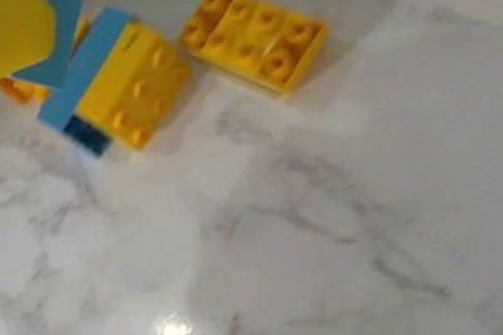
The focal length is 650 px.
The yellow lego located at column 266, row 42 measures 3 centimeters across.
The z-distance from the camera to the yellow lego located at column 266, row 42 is 27 centimeters.
